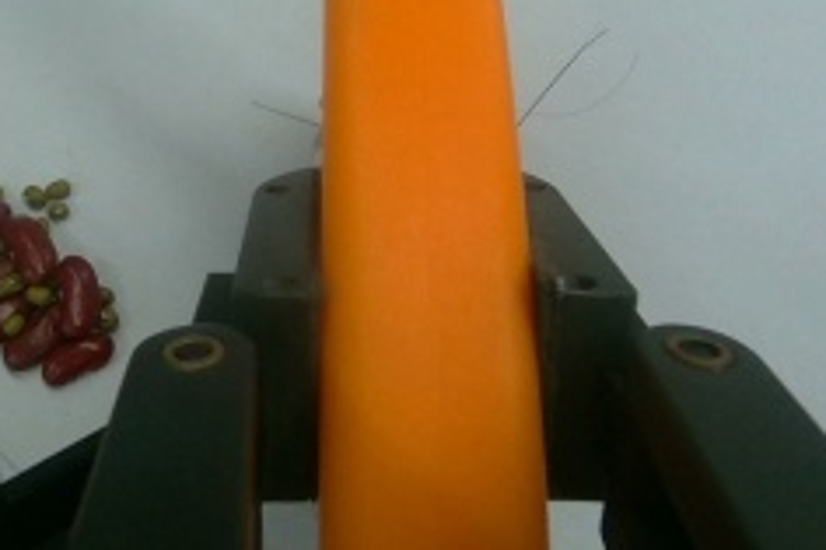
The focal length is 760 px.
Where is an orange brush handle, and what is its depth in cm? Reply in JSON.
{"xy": [432, 429], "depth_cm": 7.4}
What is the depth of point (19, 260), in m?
0.158
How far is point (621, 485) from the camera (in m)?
0.073
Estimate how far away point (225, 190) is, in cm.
17.7
